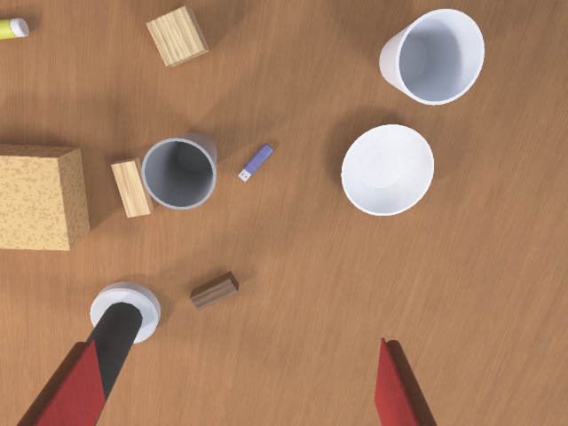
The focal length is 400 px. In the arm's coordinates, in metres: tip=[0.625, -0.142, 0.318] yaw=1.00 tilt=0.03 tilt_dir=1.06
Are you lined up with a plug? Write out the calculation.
Plug: at (256, 161)
Where the gripper would land: (257, 140)
Error right in the picture ≈ -0.002 m
Error up in the picture ≈ -0.024 m
Picture right, in the arm's axes = (cos(yaw), sin(yaw)) = (cos(1.00), sin(1.00)) = (0.540, 0.841)
Picture up, in the arm's axes = (-sin(yaw), cos(yaw)) = (-0.841, 0.540)
Move = error right × picture right + error up × picture up = -0.002 × (0.540, 0.841) + (-0.024) × (-0.841, 0.540) = (0.019, -0.015) m
Target = tip + move = (0.625, -0.142) + (0.019, -0.015) = (0.644, -0.157) m
Length of the move = √(0.019² + (-0.015)²) = 0.024 m
Lined up (within 0.02 m)? 0.024 ≥ 0.02, so no
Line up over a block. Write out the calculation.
Block: at (177, 36)
Where the gripper would land: (257, 140)
Error right in the picture ≈ -0.079 m
Error up in the picture ≈ 0.113 m
Picture right, in the arm's axes = (cos(yaw), sin(yaw)) = (cos(1.00), sin(1.00)) = (0.540, 0.841)
Picture up, in the arm's axes = (-sin(yaw), cos(yaw)) = (-0.841, 0.540)
Move = error right × picture right + error up × picture up = -0.079 × (0.540, 0.841) + 0.113 × (-0.841, 0.540) = (-0.138, -0.005) m
Target = tip + move = (0.625, -0.142) + (-0.138, -0.005) = (0.487, -0.147) m
Length of the move = √((-0.138)² + (-0.005)²) = 0.138 m
Lined up to begin with (within 0.02 m)? 0.138 ≥ 0.02, so no
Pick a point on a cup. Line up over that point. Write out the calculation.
Cup: at (181, 170)
Where the gripper would land: (257, 140)
Error right in the picture ≈ -0.091 m
Error up in the picture ≈ -0.032 m
Picture right, in the arm's axes = (cos(yaw), sin(yaw)) = (cos(1.00), sin(1.00)) = (0.540, 0.841)
Picture up, in the arm's axes = (-sin(yaw), cos(yaw)) = (-0.841, 0.540)
Move = error right × picture right + error up × picture up = -0.091 × (0.540, 0.841) + (-0.032) × (-0.841, 0.540) = (-0.022, -0.094) m
Target = tip + move = (0.625, -0.142) + (-0.022, -0.094) = (0.603, -0.236) m
Length of the move = √((-0.022)² + (-0.094)²) = 0.097 m
Lined up to begin with (within 0.02 m)? 0.097 ≥ 0.02, so no
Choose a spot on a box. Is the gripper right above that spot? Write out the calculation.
Box: at (42, 198)
Where the gripper would land: (257, 140)
Error right in the picture ≈ -0.237 m
Error up in the picture ≈ -0.055 m
Picture right, in the arm's axes = (cos(yaw), sin(yaw)) = (cos(1.00), sin(1.00)) = (0.540, 0.841)
Picture up, in the arm's axes = (-sin(yaw), cos(yaw)) = (-0.841, 0.540)
Move = error right × picture right + error up × picture up = -0.237 × (0.540, 0.841) + (-0.055) × (-0.841, 0.540) = (-0.082, -0.229) m
Target = tip + move = (0.625, -0.142) + (-0.082, -0.229) = (0.543, -0.371) m
Length of the move = √((-0.082)² + (-0.229)²) = 0.243 m
Lined up (within 0.02 m)? 0.243 ≥ 0.02, so no
